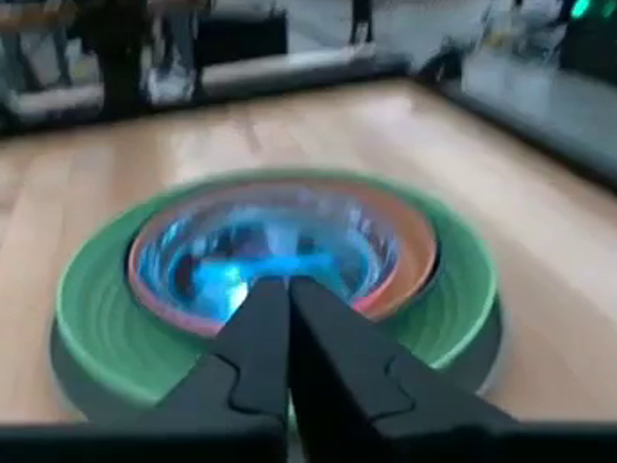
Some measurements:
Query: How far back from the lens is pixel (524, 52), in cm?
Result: 373.9 cm.
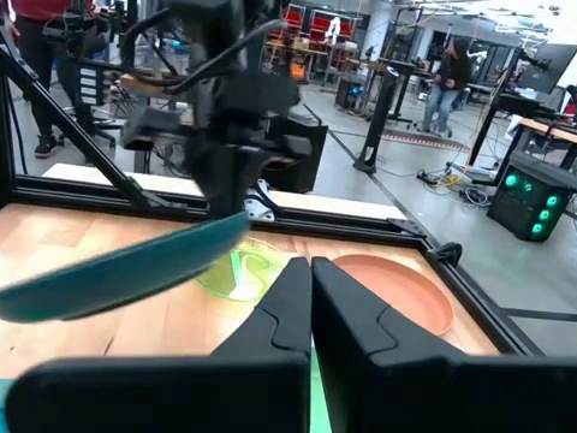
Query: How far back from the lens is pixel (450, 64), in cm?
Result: 461.9 cm.
